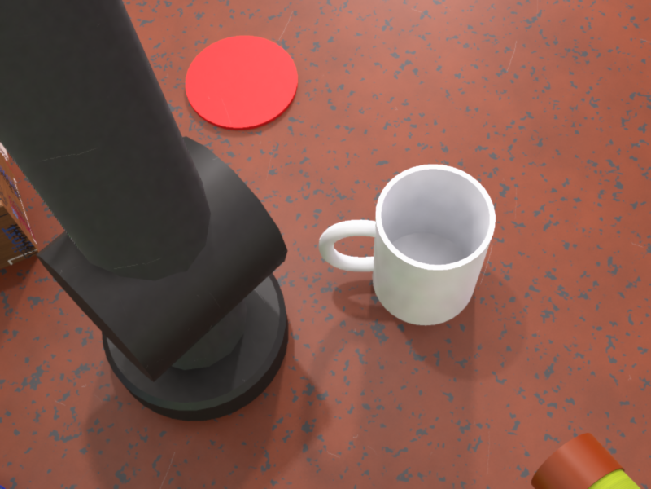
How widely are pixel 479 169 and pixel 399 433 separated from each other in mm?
211

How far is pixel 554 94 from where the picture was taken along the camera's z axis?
67.1cm

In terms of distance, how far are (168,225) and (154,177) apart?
0.033m

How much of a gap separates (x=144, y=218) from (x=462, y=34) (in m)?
0.400

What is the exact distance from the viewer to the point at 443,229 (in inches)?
23.81

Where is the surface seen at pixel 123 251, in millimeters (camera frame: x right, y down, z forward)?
(-96, 3, 404)

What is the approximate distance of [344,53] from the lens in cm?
69.4

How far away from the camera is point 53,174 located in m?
0.353

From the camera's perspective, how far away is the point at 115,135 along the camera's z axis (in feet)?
1.131

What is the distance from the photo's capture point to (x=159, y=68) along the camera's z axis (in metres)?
0.693

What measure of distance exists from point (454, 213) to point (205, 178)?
7.88 inches

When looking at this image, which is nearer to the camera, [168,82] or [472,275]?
[472,275]

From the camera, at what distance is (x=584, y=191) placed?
0.633m

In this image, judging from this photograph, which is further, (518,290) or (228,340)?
(518,290)

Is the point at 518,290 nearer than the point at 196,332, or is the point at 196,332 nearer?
the point at 196,332

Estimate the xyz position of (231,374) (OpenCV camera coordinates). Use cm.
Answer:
(-6.0, 8.3, 54.2)

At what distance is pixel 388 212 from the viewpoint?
0.560m
